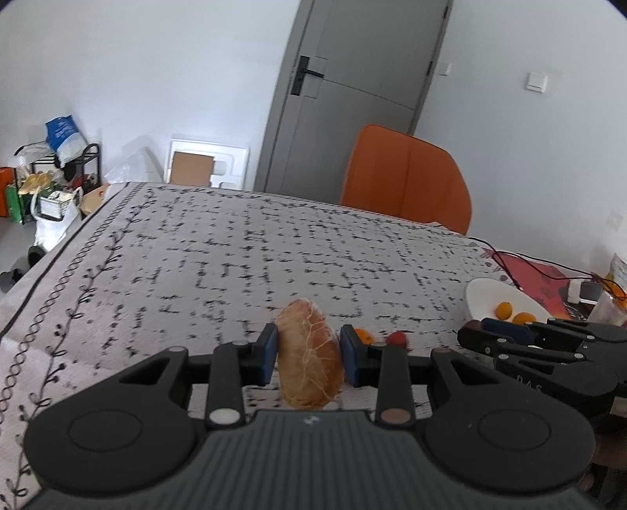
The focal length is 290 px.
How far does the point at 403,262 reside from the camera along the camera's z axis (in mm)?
401

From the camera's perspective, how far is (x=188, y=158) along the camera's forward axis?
1461 millimetres

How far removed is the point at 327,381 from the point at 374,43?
1792 mm

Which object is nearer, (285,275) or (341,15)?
(285,275)

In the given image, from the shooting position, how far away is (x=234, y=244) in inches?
13.13

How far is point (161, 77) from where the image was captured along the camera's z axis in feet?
3.977

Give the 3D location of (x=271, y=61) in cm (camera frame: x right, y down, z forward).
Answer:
(-21.6, -108.4, 129.4)

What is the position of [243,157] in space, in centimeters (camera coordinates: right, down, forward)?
(-38.6, -59.4, 155.8)

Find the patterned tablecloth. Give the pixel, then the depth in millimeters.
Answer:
(220, 251), 312 millimeters

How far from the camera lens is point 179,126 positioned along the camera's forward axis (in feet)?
4.599

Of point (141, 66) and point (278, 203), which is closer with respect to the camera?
point (278, 203)

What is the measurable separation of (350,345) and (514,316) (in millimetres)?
352

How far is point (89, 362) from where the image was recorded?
15.5 centimetres

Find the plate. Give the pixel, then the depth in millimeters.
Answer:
[489, 292], 345 millimeters

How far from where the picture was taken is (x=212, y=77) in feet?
4.219

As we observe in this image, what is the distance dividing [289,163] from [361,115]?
521 mm

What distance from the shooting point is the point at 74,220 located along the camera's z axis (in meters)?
1.156

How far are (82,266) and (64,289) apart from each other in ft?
0.125

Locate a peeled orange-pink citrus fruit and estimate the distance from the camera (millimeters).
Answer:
[309, 357], 128 millimeters

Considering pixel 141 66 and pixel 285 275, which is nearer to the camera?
pixel 285 275

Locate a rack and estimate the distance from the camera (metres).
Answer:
(90, 157), 1.240 metres
